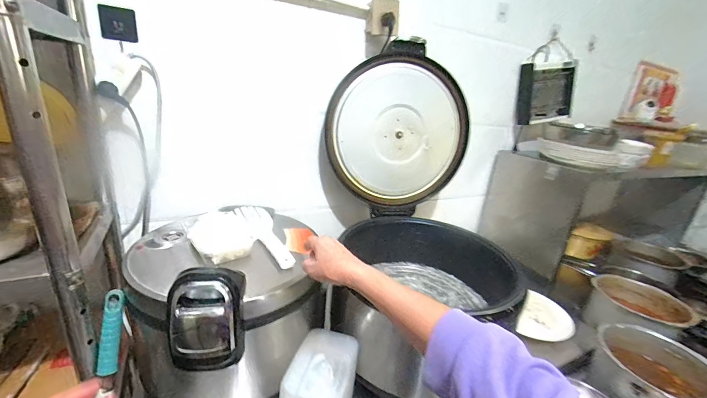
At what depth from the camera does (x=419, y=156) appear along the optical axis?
946 millimetres

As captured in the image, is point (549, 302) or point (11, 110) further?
point (549, 302)

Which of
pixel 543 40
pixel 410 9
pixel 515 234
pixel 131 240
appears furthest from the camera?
pixel 410 9

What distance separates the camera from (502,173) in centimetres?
136.6

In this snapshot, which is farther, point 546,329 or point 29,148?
point 546,329

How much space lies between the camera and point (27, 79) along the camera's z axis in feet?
1.227

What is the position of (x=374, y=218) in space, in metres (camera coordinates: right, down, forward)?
(0.067, 0.064, 1.021)

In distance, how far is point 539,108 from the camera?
1.306 metres

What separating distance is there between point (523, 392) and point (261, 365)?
53.2 centimetres

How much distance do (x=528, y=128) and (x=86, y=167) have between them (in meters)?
1.372

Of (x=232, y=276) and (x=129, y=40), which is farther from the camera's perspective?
(x=129, y=40)

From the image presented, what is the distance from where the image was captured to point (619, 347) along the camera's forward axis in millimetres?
790

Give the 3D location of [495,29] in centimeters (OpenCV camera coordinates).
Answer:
(54.5, -64.9, 119.9)

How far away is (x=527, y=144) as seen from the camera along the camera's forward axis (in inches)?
48.69

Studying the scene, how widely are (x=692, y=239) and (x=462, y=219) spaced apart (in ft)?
3.775

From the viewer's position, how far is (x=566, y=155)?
107.9 cm

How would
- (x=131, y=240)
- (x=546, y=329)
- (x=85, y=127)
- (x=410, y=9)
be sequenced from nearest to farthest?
(x=85, y=127), (x=131, y=240), (x=546, y=329), (x=410, y=9)

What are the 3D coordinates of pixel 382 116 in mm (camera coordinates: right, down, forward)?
(84, -241, 916)

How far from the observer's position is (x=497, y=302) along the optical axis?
34.29 inches

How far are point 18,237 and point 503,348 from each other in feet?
2.276

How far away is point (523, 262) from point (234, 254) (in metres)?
1.236

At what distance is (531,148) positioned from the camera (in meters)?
1.223

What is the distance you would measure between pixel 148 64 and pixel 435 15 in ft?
4.196
